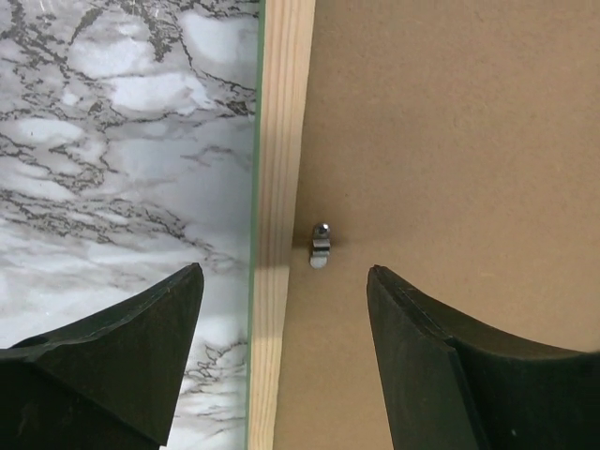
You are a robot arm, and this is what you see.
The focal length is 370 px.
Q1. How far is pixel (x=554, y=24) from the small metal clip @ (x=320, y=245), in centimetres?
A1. It's about 12.7 cm.

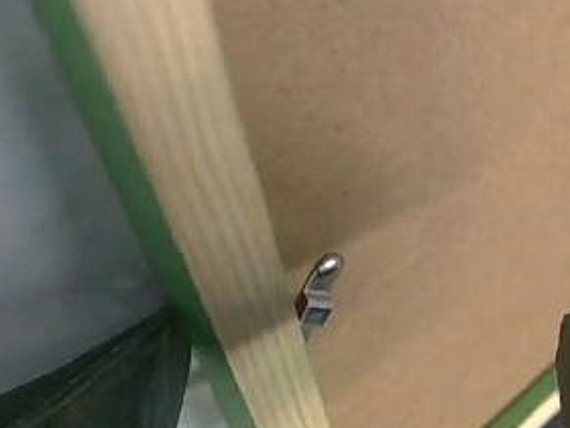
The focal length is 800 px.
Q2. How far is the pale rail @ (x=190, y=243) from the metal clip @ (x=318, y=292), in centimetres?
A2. It's about 4.7 cm.

